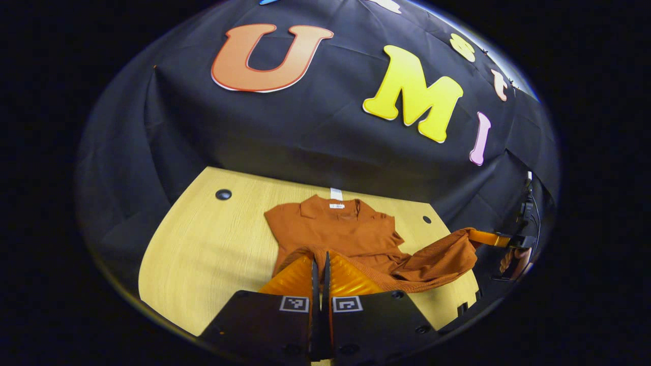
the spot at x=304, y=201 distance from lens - 55.3 cm
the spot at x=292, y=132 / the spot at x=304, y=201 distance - 25.9 cm
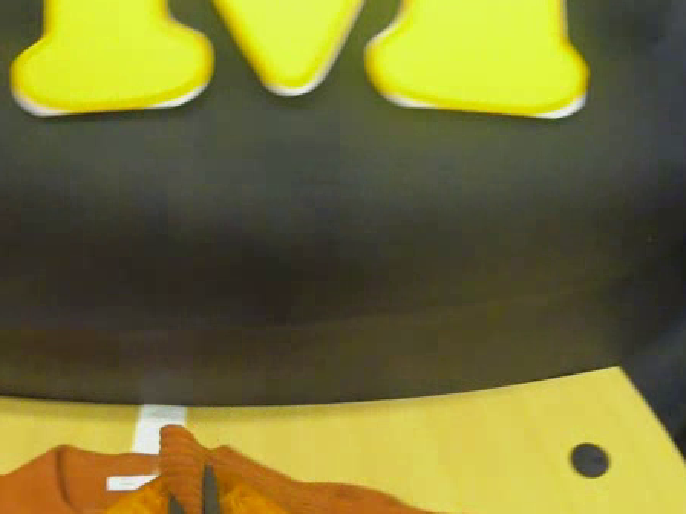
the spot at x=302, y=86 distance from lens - 25.8 cm
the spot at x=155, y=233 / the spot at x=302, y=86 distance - 13.7 cm
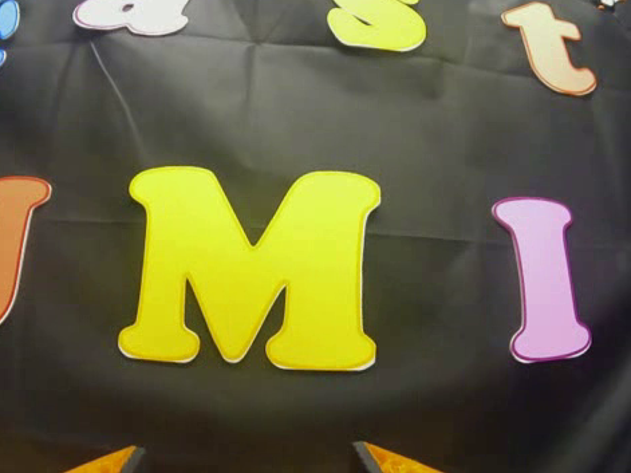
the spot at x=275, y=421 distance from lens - 53.3 cm
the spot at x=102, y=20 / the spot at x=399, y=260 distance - 70.9 cm
